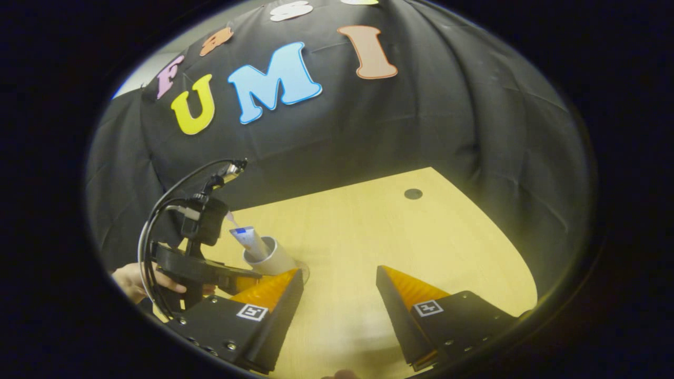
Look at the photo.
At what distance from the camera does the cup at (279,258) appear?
Depth: 27.1 cm.
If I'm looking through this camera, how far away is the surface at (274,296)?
9.4 cm from the camera.
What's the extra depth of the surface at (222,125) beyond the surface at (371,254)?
23.2 cm more distance.
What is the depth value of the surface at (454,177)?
I'd estimate 57.9 cm.
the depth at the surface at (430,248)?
It's about 28.1 cm away.
